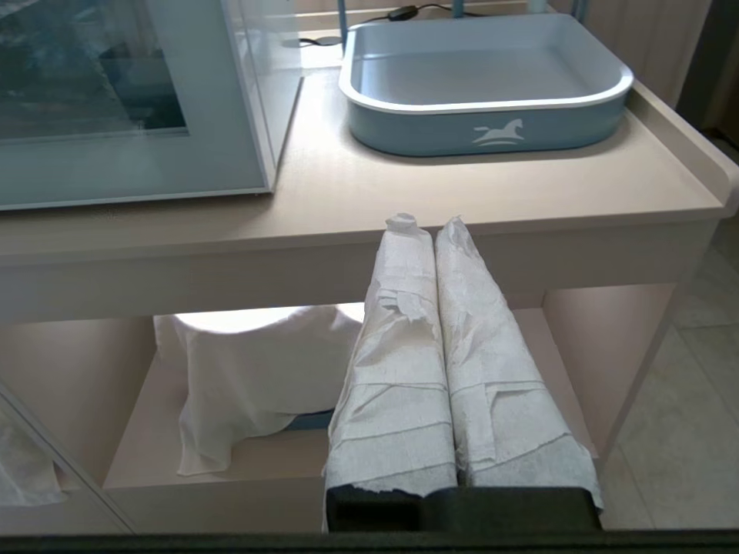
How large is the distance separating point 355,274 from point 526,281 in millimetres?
181

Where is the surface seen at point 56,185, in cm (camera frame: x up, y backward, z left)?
(9.0, -50.3, 31.0)

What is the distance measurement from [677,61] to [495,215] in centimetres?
88.8

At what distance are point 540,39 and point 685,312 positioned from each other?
1.112m

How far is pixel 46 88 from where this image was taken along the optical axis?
1.456 ft

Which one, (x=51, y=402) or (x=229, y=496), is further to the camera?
(x=229, y=496)

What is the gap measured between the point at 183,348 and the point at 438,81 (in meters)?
0.580

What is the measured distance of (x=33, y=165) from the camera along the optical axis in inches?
19.28

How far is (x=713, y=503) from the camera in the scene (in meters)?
1.126

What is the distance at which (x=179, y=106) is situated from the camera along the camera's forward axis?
45.4cm

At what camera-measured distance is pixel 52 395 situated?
28.88 inches

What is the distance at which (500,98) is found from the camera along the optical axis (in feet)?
2.229

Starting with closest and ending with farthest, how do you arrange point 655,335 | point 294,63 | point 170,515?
point 655,335, point 294,63, point 170,515

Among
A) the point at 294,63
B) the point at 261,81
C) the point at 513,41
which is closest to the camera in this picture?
the point at 261,81

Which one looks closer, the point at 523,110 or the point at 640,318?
the point at 523,110

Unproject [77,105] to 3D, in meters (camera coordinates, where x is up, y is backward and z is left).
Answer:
(0.154, -0.453, 0.261)

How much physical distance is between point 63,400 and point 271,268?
0.477 metres

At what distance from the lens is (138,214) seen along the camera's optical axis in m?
0.521

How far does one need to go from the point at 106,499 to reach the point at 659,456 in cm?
122.2

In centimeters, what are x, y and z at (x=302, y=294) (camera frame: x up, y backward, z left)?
(-1.8, -53.4, 7.1)

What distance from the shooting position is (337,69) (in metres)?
0.785

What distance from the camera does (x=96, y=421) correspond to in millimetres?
833

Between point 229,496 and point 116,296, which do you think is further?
point 229,496
